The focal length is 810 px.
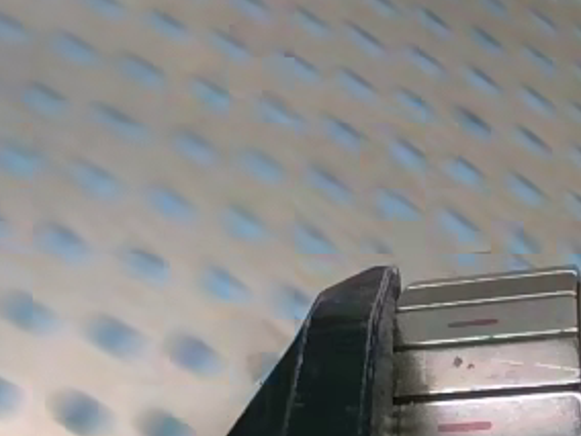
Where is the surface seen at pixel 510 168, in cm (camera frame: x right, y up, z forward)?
(5.0, 1.1, 18.0)

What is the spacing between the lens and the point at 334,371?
0.073 m

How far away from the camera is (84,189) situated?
0.158 m

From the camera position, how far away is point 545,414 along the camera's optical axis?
0.080 m

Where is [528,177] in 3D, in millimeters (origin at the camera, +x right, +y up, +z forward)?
(55, 9, 180)

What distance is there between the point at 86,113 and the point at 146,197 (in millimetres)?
22

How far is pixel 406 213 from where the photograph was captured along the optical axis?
169 millimetres

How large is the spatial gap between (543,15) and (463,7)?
0.93 inches

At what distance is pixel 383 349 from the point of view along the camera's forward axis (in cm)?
8.1

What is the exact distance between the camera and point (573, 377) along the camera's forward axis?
8.1 centimetres

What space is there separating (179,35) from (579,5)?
111mm

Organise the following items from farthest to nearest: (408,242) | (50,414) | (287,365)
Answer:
(408,242) > (50,414) > (287,365)

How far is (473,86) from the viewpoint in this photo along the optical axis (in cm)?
19.1

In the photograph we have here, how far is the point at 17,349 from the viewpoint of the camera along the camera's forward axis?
0.141 meters

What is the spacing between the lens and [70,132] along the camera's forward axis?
0.164 m

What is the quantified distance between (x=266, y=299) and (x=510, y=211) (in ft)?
0.194

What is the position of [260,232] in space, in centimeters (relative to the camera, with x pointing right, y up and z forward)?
(-0.5, -0.3, 16.0)

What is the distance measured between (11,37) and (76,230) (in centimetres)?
4.7

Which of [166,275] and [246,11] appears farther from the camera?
[246,11]

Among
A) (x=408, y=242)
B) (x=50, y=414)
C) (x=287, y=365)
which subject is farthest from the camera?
(x=408, y=242)

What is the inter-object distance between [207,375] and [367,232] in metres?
0.044

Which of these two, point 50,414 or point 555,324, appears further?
point 50,414

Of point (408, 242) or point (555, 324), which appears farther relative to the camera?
point (408, 242)
